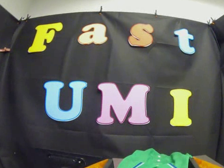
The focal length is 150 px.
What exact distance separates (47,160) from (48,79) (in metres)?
0.695

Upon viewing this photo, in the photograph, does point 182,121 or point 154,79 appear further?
point 154,79

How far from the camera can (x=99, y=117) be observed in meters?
0.978

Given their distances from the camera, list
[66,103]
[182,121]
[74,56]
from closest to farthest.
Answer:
[182,121] < [66,103] < [74,56]

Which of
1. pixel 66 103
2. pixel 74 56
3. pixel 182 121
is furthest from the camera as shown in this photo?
pixel 74 56

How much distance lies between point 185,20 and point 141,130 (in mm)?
1169

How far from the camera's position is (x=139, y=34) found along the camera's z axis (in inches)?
46.41

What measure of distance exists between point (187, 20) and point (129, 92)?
964 mm

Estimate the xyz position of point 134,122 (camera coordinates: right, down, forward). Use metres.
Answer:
(0.137, 0.283, 0.959)

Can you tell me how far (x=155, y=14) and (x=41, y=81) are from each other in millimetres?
1156

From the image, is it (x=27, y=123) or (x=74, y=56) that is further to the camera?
(x=74, y=56)

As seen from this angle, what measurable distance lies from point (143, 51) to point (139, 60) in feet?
0.286

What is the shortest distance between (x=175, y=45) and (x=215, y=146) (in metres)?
0.945

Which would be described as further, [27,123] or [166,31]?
[166,31]

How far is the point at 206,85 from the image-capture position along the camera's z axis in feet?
3.170

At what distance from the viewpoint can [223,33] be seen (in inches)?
38.42

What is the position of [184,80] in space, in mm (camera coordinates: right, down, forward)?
(511, -37, 1020)

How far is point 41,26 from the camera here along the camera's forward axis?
129.6cm

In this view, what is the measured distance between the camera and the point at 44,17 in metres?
1.345

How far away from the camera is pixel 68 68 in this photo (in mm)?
1111

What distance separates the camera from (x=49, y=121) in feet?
3.201

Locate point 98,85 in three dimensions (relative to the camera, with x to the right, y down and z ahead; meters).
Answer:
(-0.095, 0.008, 1.057)

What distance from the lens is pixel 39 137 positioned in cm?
93.4
